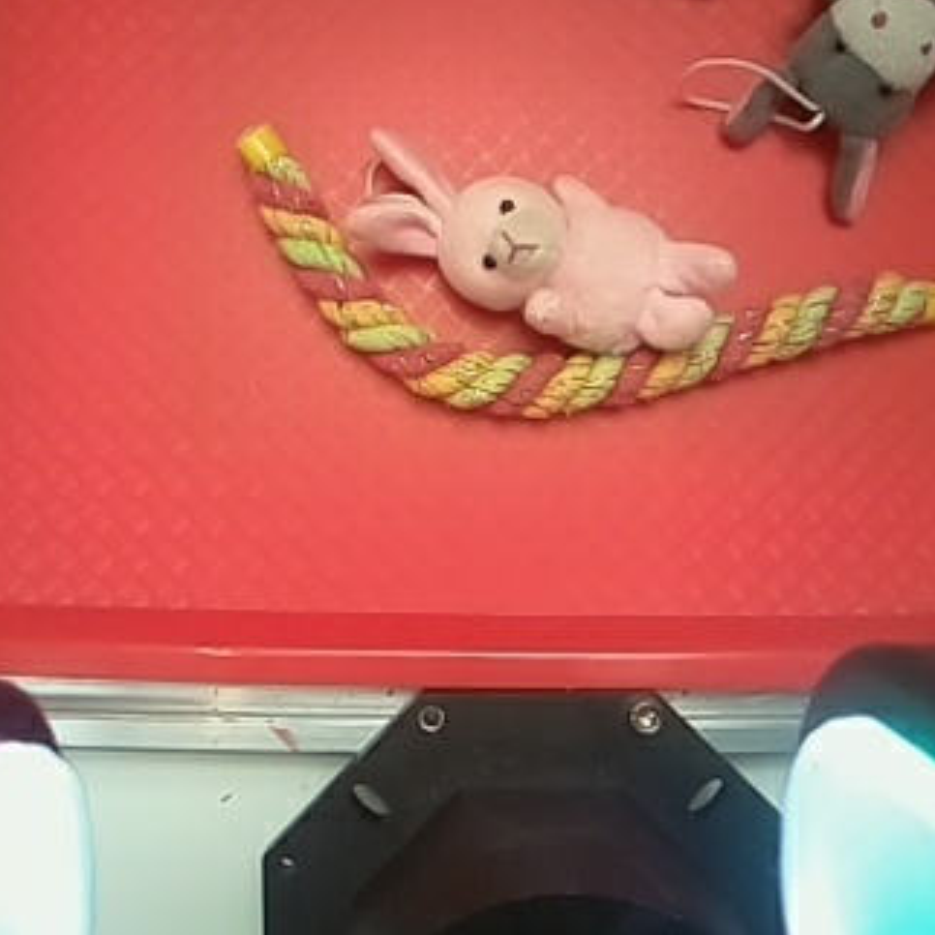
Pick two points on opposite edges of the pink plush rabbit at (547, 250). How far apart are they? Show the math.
Real size ~ 9.3 cm
Opposite edges: (408, 191), (710, 321)
Apparent size = sqrt((710 - 408)**2 + (321 - 191)**2) = 329 px
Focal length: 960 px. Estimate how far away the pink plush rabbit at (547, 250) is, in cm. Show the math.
Distance = focal length * real size / apparent size = 960 * 9.3 / 329 = 27.1 cm
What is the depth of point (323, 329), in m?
0.290
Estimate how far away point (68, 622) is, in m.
0.281
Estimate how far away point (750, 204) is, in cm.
29.0
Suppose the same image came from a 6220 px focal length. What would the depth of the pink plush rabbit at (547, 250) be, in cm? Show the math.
Distance = focal length * real size / apparent size = 6220 * 9.3 / 329 = 175.8 cm
